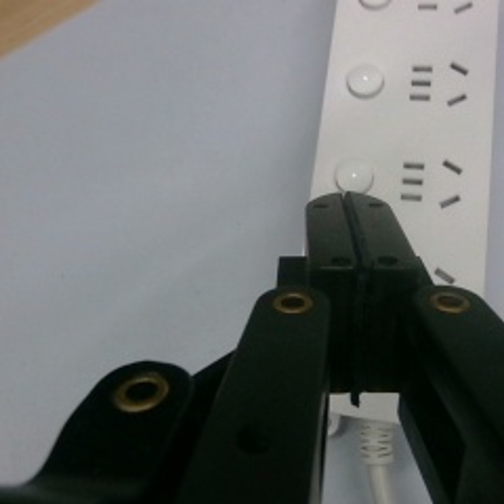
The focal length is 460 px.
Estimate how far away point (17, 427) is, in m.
0.215
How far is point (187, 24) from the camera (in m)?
0.257
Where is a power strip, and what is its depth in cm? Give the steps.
Location: (404, 139)
Endpoints: (321, 138), (490, 147)
Apparent span = sqrt((490 - 321)**2 + (147 - 138)**2) = 169 px
Actual span ~ 6.8 cm
Depth = focal length * actual span / apparent span = 460 * 6.8 / 169 = 18.5 cm
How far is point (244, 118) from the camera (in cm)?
23.5
